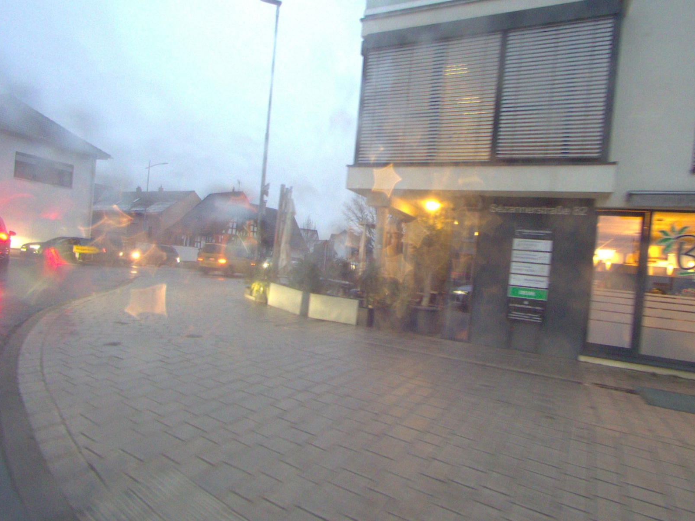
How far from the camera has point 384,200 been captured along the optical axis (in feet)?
31.8

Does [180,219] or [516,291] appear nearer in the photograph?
[516,291]

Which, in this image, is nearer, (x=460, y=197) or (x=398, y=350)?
(x=398, y=350)

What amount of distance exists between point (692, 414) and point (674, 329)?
287cm

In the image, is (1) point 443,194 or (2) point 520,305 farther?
(1) point 443,194

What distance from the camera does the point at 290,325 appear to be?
8.81 m

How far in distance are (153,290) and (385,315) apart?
6.07 meters

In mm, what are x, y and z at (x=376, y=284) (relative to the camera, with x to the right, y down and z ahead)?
(645, 520, 9544)

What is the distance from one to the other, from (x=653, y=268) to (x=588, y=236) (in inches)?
47.9

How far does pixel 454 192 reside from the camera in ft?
28.1

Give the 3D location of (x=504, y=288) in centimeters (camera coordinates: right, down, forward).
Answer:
(310, 54, 846)

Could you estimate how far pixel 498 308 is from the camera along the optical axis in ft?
27.8

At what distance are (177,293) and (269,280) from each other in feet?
7.57

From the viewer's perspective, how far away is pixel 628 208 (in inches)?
301

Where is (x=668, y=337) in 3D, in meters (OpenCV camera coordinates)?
(5.62, 1.30, 7.45)

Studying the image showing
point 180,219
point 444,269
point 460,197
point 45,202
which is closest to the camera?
point 460,197

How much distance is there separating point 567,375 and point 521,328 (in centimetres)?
113

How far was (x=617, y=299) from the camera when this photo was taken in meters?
7.86

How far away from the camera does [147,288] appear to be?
37.0ft

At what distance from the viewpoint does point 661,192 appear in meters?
7.33

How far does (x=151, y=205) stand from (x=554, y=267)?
60.6m

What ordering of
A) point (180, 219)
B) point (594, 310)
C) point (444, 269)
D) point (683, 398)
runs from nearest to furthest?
point (683, 398) → point (594, 310) → point (444, 269) → point (180, 219)

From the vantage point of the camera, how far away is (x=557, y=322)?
8.04 metres
